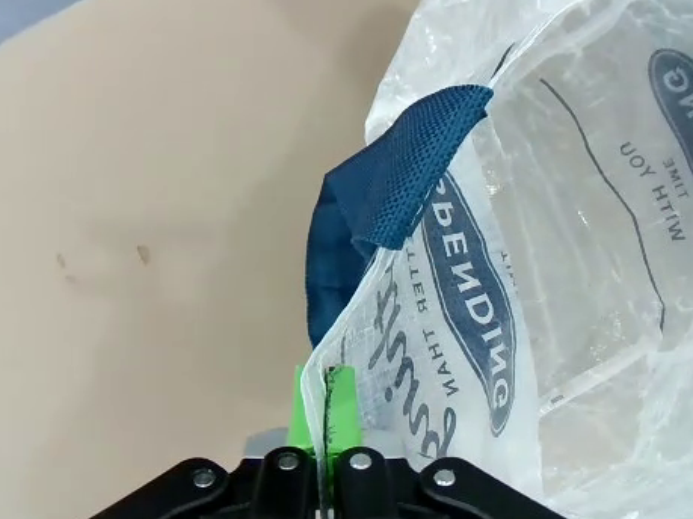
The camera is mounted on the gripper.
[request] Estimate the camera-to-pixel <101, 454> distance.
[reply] Somewhere near 33.9 cm.
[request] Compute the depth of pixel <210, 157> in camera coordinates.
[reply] 36.5 cm, roughly.
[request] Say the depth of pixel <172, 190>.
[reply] Pixel <172, 190> sits about 35.9 cm away.
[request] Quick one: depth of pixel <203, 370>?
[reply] Looks like 35.7 cm.
